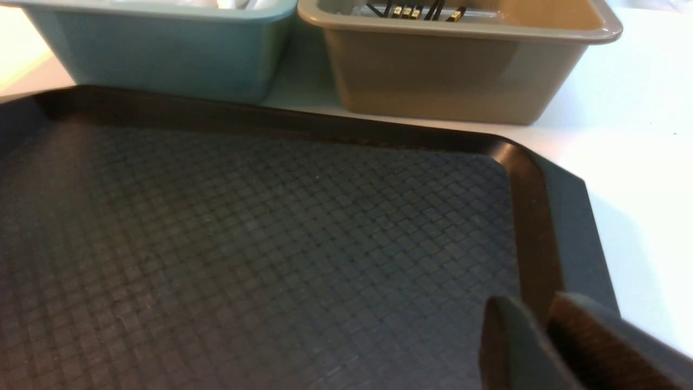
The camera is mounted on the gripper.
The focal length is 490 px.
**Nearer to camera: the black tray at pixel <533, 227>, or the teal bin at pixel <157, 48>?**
the black tray

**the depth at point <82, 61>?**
38.3 cm

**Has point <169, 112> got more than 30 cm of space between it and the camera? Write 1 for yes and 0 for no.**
1

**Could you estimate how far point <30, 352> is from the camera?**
23.8 cm

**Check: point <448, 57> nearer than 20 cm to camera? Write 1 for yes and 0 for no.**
0

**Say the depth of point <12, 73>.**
44.6 cm

